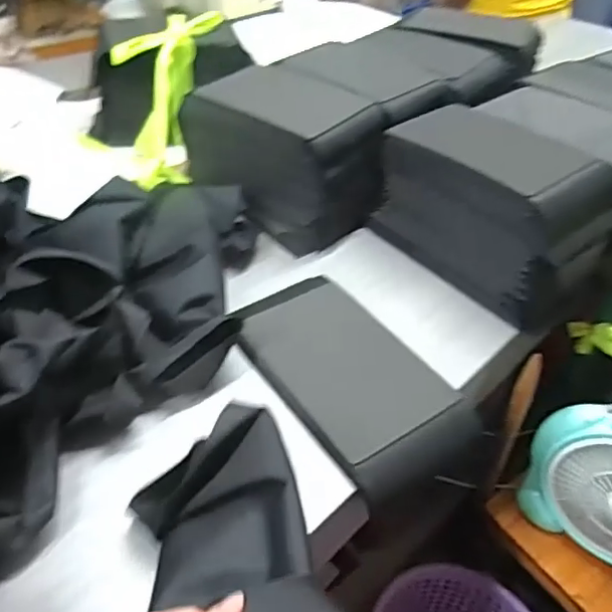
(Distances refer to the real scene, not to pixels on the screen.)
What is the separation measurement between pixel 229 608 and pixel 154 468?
0.245m

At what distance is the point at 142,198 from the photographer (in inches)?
28.77

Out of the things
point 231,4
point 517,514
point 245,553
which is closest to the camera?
point 245,553

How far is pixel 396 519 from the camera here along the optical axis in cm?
108.3

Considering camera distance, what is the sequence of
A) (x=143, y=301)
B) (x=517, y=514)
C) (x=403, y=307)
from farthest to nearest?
(x=517, y=514) → (x=403, y=307) → (x=143, y=301)

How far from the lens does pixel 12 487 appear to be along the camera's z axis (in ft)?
1.598

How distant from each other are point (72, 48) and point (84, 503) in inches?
49.60

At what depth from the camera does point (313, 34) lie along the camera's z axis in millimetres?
1247

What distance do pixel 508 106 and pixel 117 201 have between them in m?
0.571

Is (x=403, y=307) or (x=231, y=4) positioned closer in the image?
(x=403, y=307)

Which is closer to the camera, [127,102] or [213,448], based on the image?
[213,448]

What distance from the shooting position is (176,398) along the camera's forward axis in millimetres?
618

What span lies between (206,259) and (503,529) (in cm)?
58.1

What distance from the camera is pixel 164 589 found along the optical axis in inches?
17.12

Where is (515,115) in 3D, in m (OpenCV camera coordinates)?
(0.300, -0.278, 0.828)

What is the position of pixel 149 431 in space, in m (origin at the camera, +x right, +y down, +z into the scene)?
(-0.166, 0.131, 0.595)

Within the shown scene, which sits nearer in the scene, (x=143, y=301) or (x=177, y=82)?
(x=143, y=301)

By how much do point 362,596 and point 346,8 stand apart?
133.6 centimetres

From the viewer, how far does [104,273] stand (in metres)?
0.629

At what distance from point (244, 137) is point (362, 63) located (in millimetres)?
284

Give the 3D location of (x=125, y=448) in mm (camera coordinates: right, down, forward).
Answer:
(-185, 144, 576)

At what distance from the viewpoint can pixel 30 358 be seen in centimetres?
47.5

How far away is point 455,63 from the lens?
3.076 ft
